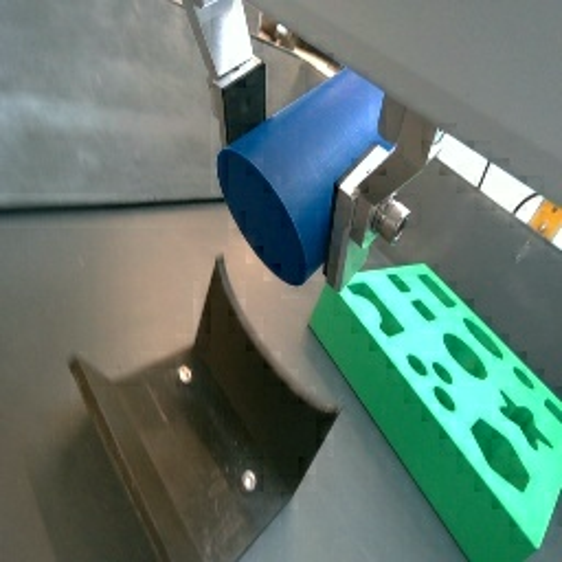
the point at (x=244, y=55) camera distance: 135 millimetres
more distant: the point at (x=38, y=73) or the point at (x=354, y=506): The point at (x=38, y=73)
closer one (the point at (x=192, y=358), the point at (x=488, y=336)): The point at (x=192, y=358)
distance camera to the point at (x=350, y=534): 243 millimetres
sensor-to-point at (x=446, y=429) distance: 278 millimetres
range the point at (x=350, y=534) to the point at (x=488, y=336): 308 millimetres
